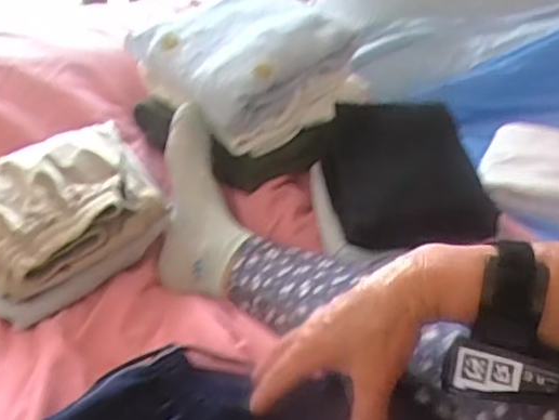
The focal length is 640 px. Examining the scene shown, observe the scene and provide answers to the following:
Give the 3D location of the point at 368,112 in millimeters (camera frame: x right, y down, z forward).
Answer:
(95, -104, 683)

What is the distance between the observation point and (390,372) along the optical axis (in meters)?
0.40

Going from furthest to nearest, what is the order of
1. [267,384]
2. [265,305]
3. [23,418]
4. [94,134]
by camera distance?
1. [94,134]
2. [265,305]
3. [23,418]
4. [267,384]

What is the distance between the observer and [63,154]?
2.391ft

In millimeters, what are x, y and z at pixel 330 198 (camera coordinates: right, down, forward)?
(54, -12, 685)

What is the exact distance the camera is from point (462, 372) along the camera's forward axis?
1.252 feet

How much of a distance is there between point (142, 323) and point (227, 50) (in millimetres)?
332

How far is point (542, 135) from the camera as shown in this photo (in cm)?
81.2

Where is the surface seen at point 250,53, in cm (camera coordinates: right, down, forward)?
(-3.3, -17.7, 72.4)

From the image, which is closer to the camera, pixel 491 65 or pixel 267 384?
pixel 267 384

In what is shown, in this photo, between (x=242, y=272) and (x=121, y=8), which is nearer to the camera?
(x=242, y=272)

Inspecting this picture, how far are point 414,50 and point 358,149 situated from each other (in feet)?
0.98

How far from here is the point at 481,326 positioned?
1.277 feet

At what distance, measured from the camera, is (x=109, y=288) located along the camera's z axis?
2.209ft

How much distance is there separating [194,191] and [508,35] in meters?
0.56

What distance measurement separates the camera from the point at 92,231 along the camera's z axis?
0.64m

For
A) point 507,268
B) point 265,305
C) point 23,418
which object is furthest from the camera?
point 265,305

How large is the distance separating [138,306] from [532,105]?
59.7 centimetres

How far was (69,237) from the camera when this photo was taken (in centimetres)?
65.2

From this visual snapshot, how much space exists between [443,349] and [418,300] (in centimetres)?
9.1

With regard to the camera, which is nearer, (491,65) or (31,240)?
(31,240)

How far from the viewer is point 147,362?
1.898 feet

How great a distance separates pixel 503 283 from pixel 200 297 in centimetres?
38.9
